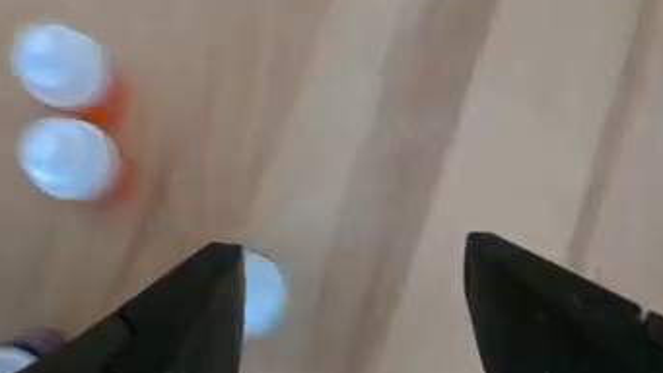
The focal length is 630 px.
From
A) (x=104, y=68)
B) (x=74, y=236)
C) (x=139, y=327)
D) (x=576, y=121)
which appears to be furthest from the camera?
(x=576, y=121)

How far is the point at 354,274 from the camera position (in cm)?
17.0

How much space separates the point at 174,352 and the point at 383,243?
0.11 meters

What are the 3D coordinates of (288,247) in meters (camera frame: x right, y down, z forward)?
(-0.012, 0.016, 0.168)

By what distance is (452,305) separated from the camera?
17.3 centimetres

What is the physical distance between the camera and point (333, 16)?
0.18 meters

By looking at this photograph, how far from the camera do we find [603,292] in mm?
84

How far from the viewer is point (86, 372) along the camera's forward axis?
6.0 centimetres

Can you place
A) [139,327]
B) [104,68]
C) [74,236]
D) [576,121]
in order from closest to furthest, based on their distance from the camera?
[139,327]
[104,68]
[74,236]
[576,121]

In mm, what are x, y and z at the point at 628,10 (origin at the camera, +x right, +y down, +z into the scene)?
(88, -53, 188)

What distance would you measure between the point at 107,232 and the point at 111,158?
0.102 feet

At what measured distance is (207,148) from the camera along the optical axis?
0.17 m

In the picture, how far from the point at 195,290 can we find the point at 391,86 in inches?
4.32

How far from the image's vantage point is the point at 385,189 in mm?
174

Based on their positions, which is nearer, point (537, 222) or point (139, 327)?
point (139, 327)

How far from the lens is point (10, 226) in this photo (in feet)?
0.52

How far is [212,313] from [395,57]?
0.381 ft

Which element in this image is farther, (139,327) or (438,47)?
(438,47)

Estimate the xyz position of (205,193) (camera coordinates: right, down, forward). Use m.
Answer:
(-0.034, 0.002, 0.167)

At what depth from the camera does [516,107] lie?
181mm

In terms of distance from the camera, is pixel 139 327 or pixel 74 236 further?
pixel 74 236

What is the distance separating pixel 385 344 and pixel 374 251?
2.5 cm

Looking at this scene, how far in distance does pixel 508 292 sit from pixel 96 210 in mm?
112
